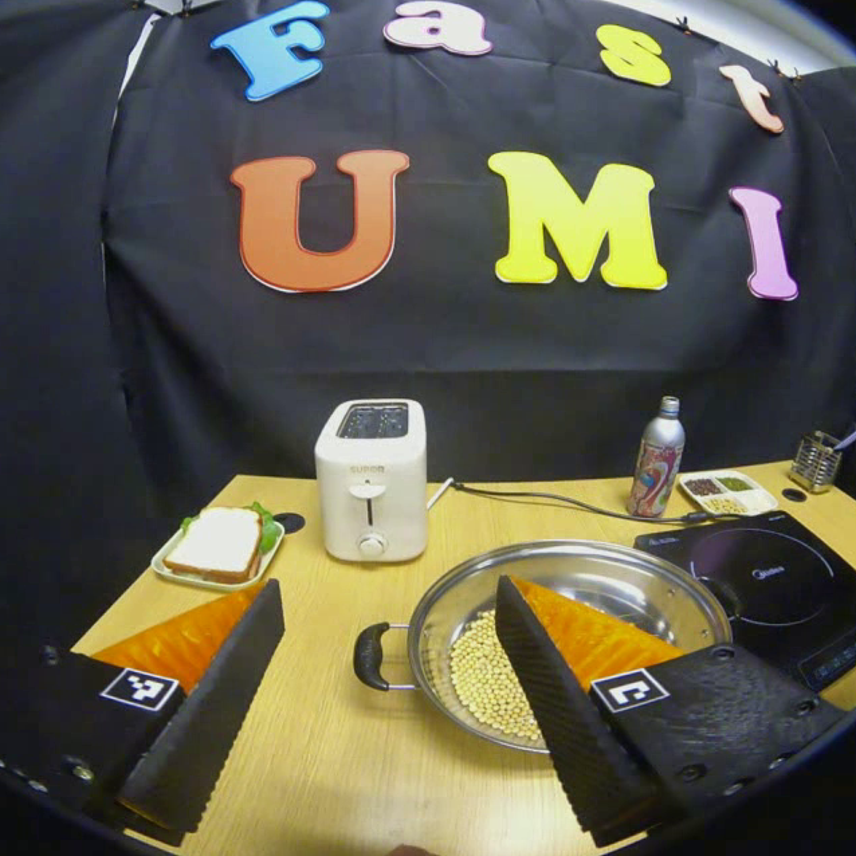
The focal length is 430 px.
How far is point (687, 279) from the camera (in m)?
0.655
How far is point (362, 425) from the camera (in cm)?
49.8
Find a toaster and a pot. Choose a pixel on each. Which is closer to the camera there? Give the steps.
Toaster: pixel (370, 448), depth: about 42.8 cm
Pot: pixel (603, 576), depth: about 34.1 cm
Compare the depths: 34.1 < 42.8
Closer: pot
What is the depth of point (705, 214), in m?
0.628
